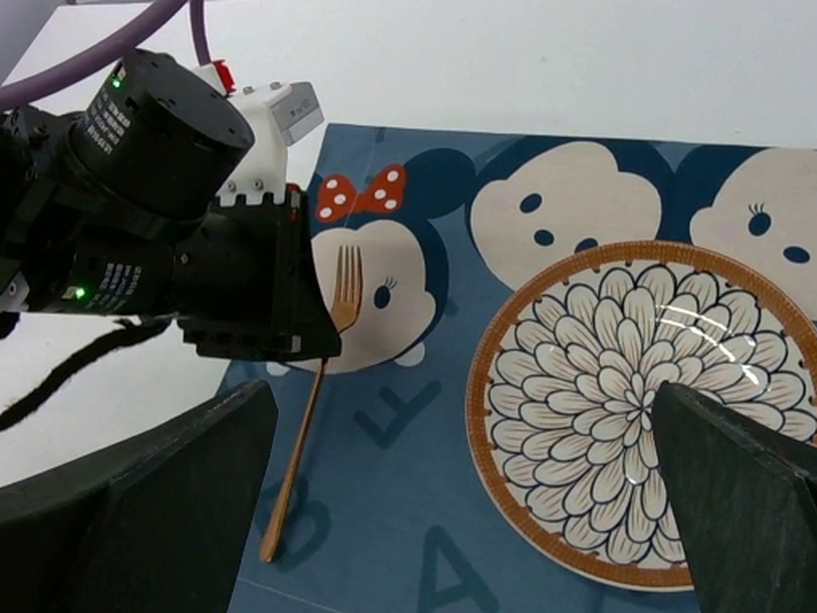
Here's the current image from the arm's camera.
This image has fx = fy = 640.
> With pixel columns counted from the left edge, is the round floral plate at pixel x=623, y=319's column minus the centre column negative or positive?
positive
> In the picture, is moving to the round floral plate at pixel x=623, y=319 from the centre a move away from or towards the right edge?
towards
